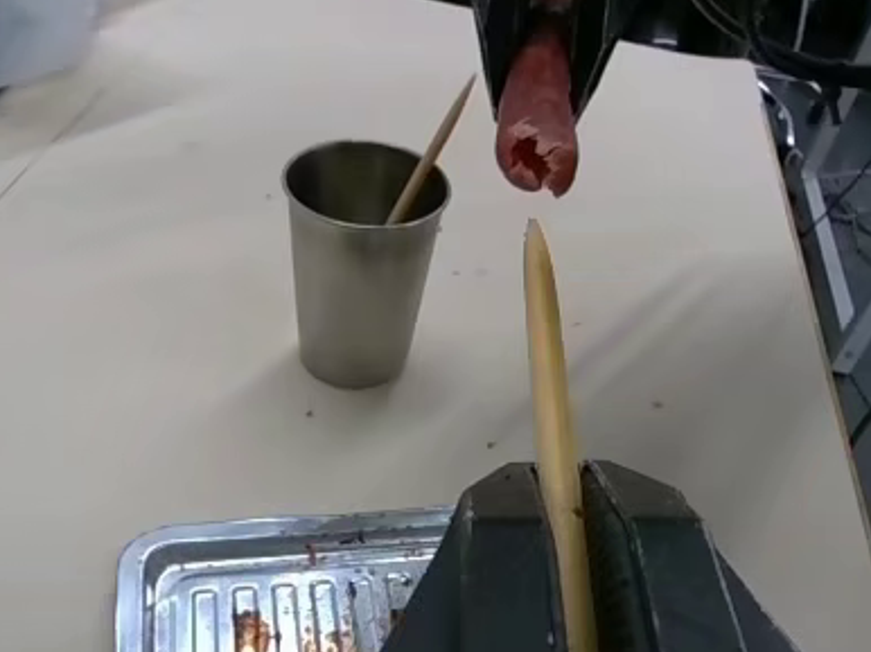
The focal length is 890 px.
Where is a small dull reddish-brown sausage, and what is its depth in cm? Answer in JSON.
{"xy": [533, 113], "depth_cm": 14.5}
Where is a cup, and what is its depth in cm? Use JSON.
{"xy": [357, 262], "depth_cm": 31.8}
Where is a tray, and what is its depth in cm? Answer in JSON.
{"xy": [253, 623], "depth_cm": 27.6}
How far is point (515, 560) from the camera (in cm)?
7.4
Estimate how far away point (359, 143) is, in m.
0.34
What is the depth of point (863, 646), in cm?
31.1
